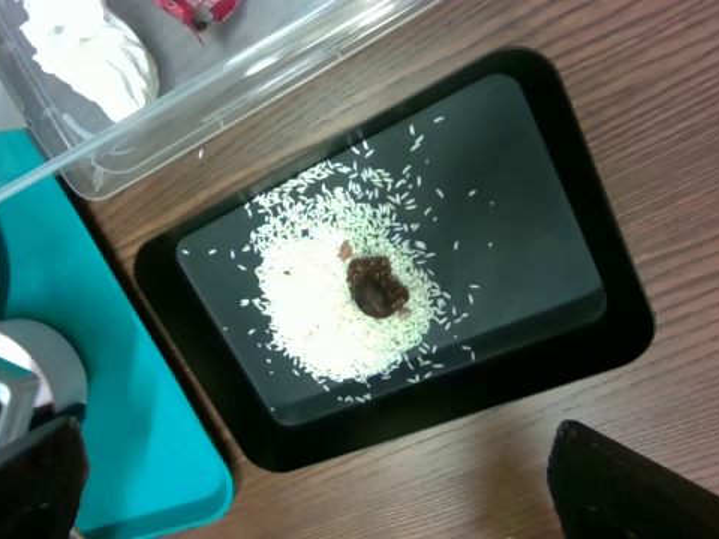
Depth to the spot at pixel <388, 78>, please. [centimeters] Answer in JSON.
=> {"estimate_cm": 28.8}
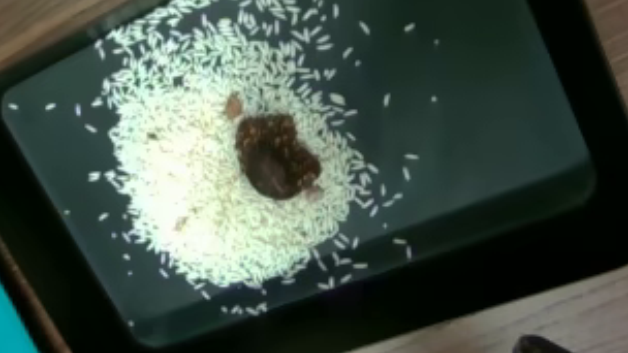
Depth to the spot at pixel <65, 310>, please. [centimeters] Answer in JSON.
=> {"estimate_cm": 34.5}
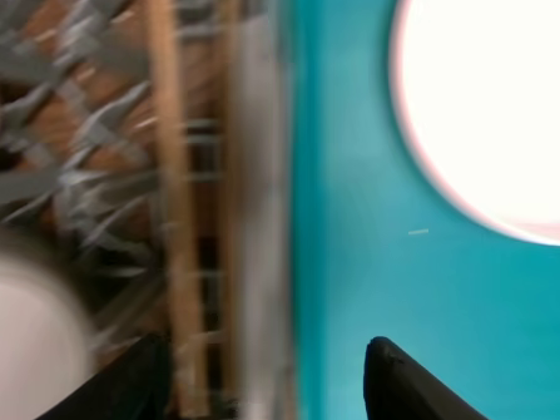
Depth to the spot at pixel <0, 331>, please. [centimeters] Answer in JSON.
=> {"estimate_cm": 14.6}
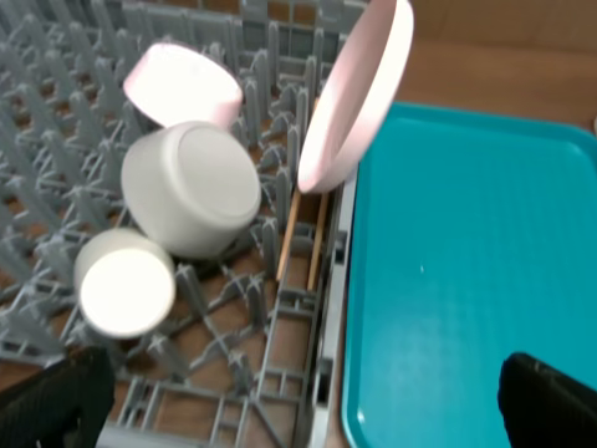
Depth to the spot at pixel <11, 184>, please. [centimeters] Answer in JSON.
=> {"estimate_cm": 32.4}
